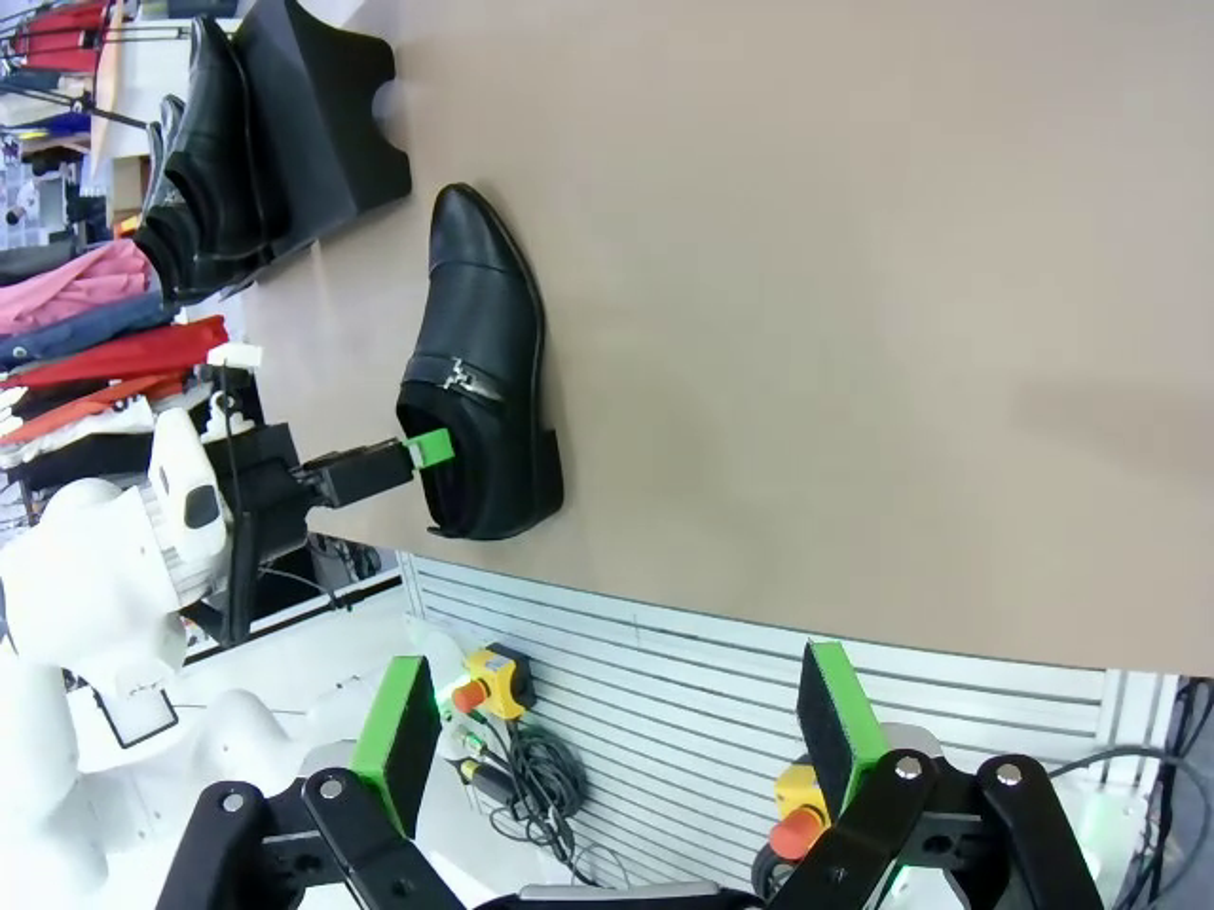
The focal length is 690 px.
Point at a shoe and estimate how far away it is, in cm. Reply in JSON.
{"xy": [469, 383], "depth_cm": 47.3}
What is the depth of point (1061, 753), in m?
0.430
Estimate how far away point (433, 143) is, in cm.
54.1
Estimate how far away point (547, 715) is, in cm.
90.6
